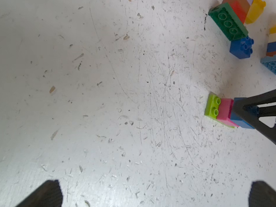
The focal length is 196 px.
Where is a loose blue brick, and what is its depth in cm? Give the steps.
Location: (241, 47)
Edges: (230, 46), (252, 49)
Apparent span = sqrt((252 - 230)^2 + (49 - 46)^2) = 22 px
Real span ≈ 3.6 cm
Depth = focal length * real span / apparent span = 196 * 3.6 / 22 = 32.1 cm
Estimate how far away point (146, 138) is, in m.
0.235
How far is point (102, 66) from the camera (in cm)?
20.9
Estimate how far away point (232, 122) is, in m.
0.283
